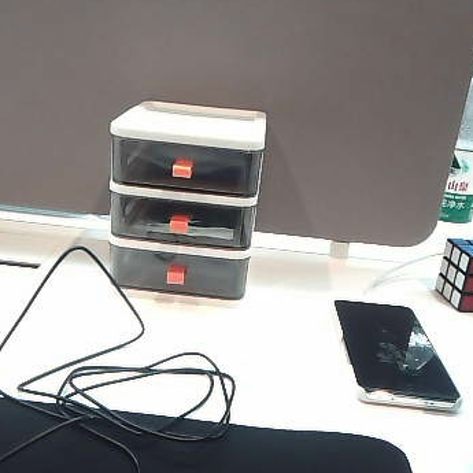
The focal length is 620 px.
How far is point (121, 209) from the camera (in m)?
0.55
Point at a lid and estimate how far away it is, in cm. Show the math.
Location: (156, 122)
Edge pixels: (117, 117), (265, 132)
Size in pixels = √((265 - 117)² + (132 - 117)²) = 149 px
Actual size ≈ 13.2 cm
Depth = focal length · actual size / size in pixels = 620 · 13.2 / 149 = 54.9 cm
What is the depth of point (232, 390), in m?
0.45
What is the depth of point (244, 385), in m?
0.46
